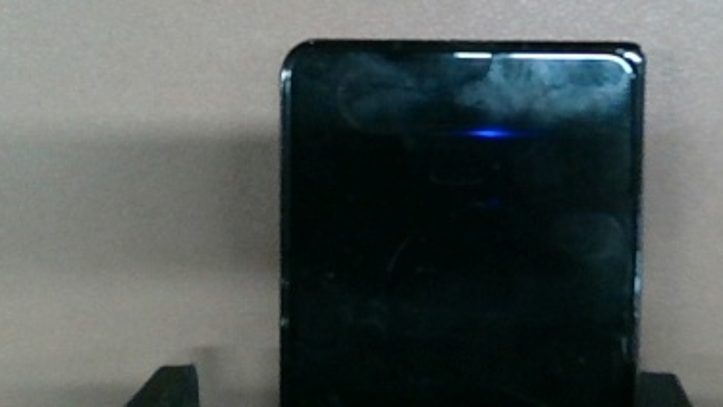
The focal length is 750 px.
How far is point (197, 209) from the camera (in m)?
0.159
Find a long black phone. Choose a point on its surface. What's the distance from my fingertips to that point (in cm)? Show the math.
Where the fingertips would meet: pixel (424, 386), depth ~ 16.4 cm
Long black phone: pixel (459, 303), depth ~ 13.9 cm
Ahead = object depth - fingertip depth = 13.9 - 16.4 = -2.5 cm
Right of the fingertips ~ 0.8 cm
Down from the fingertips ~ -2.4 cm
Total distance = sqrt(ahead**2 + right**2 + down**2) = sqrt((-2.5)**2 + 0.8**2 + (-2.4)**2) = 3.6 cm
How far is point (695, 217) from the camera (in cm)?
15.5
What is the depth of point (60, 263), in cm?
16.0
